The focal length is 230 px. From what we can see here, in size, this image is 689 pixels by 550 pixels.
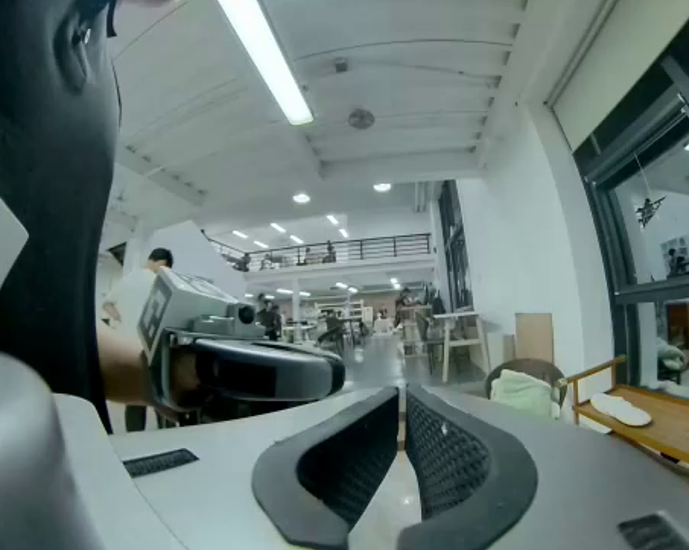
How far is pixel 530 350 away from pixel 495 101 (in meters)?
2.31

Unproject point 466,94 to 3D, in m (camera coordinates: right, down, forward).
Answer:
(0.991, -1.630, 1.537)

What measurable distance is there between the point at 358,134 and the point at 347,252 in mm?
2309

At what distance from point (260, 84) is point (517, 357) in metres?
3.33

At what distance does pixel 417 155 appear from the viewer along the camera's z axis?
2468 millimetres

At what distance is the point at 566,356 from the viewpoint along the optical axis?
100.6 centimetres

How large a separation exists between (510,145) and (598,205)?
1.00 metres

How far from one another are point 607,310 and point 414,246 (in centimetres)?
322.4

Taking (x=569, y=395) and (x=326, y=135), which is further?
(x=326, y=135)

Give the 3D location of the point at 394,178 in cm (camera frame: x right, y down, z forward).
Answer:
(55.7, -114.3, 254.3)

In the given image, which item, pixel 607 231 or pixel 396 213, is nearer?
pixel 607 231

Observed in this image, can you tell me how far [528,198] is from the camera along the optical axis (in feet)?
4.58

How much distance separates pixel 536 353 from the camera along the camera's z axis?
4.585 feet

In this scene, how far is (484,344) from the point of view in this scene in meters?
2.06

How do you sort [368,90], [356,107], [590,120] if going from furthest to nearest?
1. [356,107]
2. [368,90]
3. [590,120]

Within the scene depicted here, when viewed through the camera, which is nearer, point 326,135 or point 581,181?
point 581,181

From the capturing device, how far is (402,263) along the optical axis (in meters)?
3.95

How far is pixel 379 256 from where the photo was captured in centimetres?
410.5

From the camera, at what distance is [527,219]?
1461 mm

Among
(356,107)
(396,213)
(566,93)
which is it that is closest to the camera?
(566,93)

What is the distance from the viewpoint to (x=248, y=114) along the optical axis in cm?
191.3

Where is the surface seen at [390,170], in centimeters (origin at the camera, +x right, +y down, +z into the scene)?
(50.1, -123.6, 254.2)

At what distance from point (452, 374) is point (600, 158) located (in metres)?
2.50
